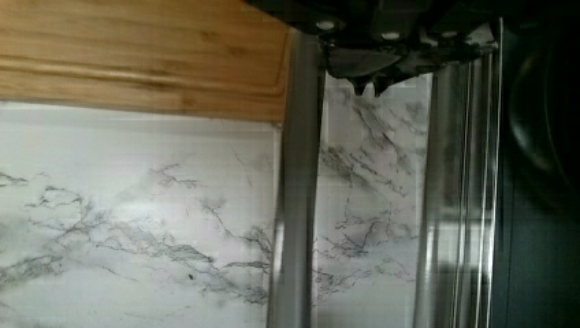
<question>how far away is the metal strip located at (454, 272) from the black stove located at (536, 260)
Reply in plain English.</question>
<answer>The metal strip located at (454, 272) lies at a distance from the black stove located at (536, 260) of about 6.2 cm.</answer>
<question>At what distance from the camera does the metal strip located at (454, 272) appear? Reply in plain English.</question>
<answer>The camera sees the metal strip located at (454, 272) at a depth of 30.8 cm.</answer>
